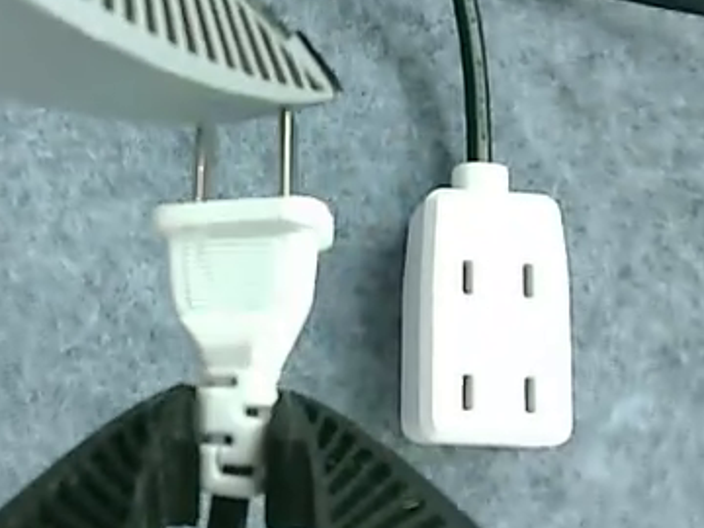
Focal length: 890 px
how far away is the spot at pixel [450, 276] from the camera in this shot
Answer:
about 185 mm
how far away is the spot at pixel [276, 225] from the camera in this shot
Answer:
about 116 mm
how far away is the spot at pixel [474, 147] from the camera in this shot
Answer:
about 202 mm
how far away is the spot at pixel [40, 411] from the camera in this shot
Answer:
about 192 mm
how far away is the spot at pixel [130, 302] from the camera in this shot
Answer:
about 200 mm
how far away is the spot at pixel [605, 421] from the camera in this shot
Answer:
about 207 mm
